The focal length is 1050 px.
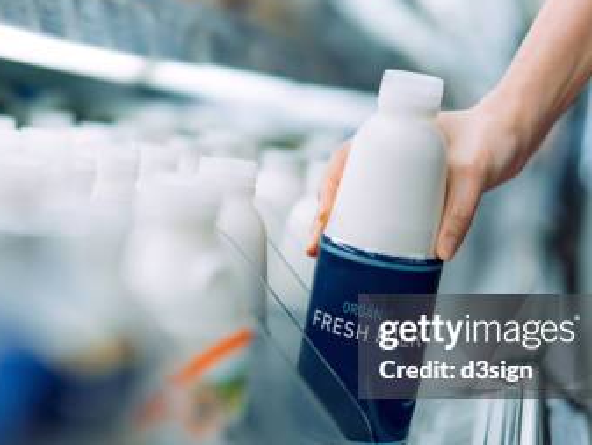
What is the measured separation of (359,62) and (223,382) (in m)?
2.41

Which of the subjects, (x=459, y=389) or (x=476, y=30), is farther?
(x=476, y=30)

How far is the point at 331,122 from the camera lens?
2.55m

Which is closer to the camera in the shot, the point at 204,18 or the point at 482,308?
the point at 482,308

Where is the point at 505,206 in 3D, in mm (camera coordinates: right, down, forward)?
(798, -60, 4044)

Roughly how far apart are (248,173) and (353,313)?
14 centimetres

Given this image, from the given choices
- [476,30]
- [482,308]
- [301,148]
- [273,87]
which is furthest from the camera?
[476,30]

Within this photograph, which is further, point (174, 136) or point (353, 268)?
point (174, 136)

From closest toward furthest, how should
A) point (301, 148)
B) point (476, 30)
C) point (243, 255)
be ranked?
point (243, 255)
point (301, 148)
point (476, 30)

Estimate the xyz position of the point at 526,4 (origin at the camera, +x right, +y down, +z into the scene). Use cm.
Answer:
(119, -113, 548)

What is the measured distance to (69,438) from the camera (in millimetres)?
518

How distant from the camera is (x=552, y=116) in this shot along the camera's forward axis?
3.21 feet

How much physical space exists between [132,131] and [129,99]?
1.06ft

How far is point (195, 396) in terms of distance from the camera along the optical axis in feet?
1.92

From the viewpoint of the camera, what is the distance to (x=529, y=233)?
3509 mm

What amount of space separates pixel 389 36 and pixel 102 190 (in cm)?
244

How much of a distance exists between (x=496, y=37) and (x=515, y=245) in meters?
2.57

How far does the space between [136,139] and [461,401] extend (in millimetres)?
460

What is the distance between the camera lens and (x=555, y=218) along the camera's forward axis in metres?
3.19

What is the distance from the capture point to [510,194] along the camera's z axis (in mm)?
4513

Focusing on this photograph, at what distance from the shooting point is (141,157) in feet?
2.97

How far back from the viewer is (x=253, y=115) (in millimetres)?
2124

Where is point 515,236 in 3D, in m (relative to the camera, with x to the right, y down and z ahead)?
(0.73, 0.05, 3.51)
